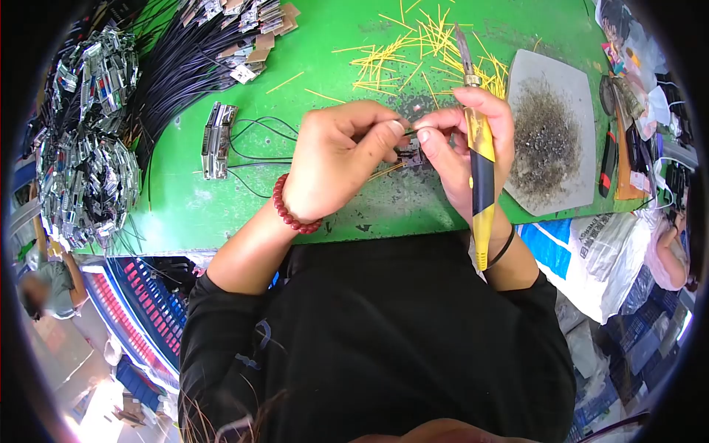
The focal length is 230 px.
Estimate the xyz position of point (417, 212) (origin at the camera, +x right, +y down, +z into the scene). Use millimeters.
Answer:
(76, -17, 286)

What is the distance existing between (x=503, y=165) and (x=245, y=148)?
0.282 meters

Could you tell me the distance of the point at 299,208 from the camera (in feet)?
0.567

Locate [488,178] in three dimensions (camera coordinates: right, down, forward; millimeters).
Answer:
(99, -36, 149)

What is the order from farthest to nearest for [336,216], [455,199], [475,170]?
[336,216]
[455,199]
[475,170]

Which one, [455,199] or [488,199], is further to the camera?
[455,199]

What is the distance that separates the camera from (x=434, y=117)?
15.7cm

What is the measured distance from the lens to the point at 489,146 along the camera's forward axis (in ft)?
0.453

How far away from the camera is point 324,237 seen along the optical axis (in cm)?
29.9

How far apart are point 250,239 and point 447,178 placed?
0.622ft

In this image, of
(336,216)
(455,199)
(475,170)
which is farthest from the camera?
(336,216)

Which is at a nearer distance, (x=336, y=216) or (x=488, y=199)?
(x=488, y=199)

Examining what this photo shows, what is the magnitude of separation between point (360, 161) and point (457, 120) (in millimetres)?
86

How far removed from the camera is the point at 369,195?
10.93 inches

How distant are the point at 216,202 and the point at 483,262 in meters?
0.334

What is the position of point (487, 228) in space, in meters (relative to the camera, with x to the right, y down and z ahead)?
(0.101, 0.002, 0.158)

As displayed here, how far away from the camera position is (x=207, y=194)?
27.3cm

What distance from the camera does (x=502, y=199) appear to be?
0.278 metres

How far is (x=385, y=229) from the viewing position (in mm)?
294

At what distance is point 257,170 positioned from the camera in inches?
10.37

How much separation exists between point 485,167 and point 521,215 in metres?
0.213

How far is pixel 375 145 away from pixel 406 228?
0.515ft

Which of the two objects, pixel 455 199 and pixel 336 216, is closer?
pixel 455 199
